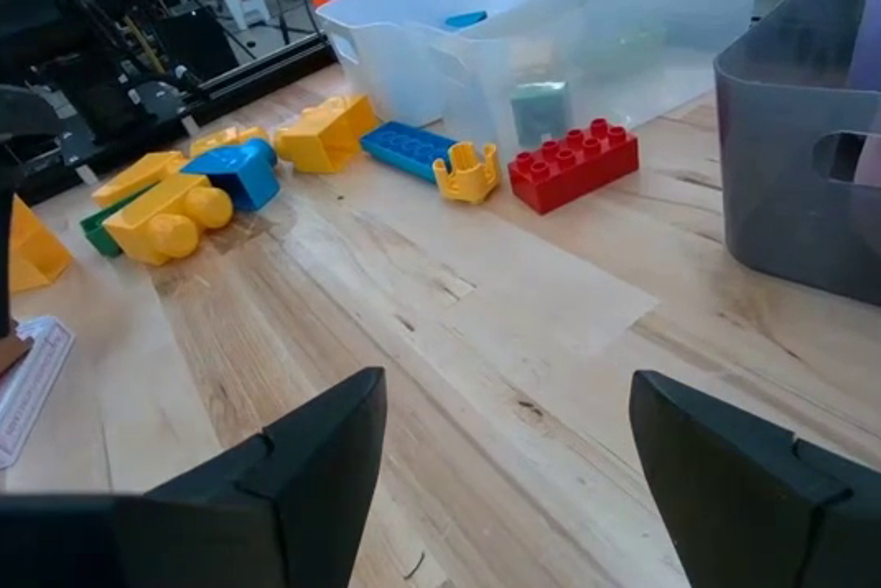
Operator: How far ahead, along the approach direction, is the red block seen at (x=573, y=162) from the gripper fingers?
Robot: 0.192 m
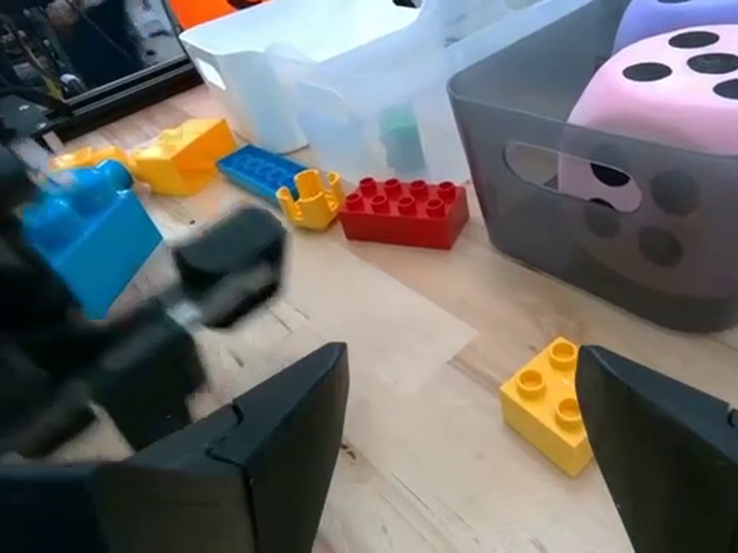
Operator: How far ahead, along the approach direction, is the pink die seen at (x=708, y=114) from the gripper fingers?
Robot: 0.067 m
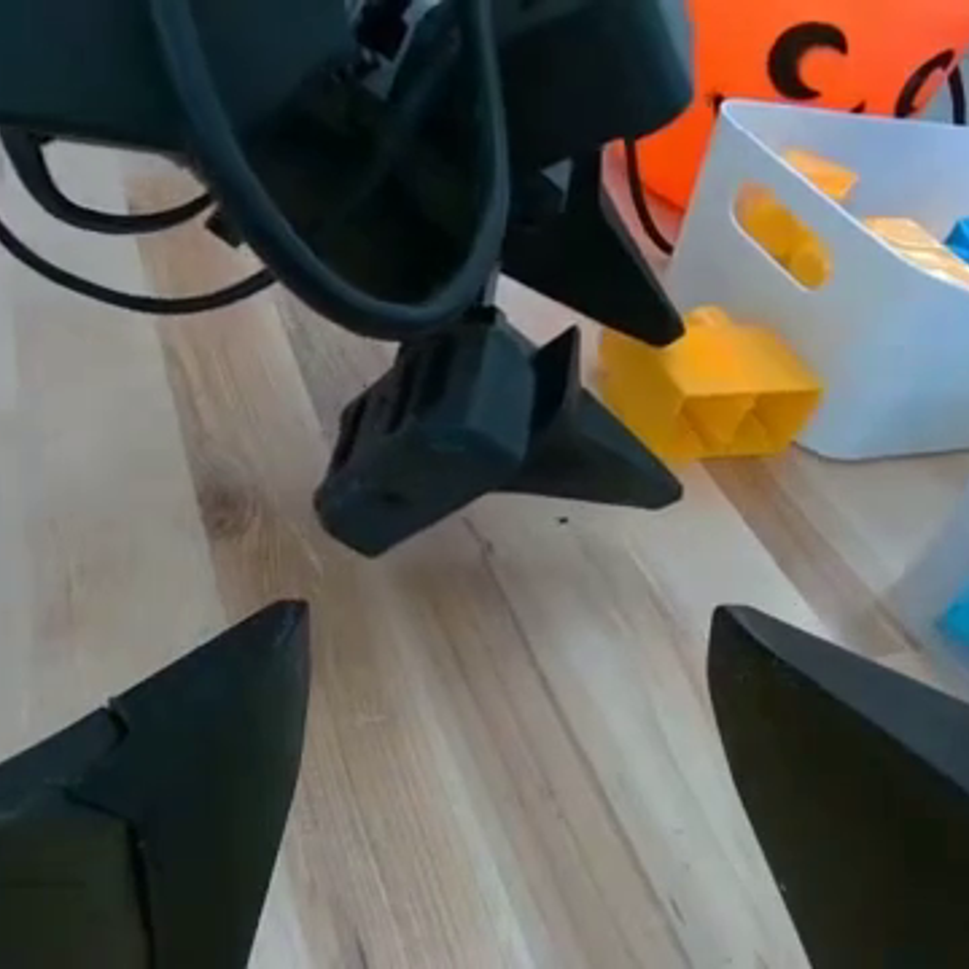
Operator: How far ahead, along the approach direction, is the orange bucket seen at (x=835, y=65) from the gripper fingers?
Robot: 0.338 m
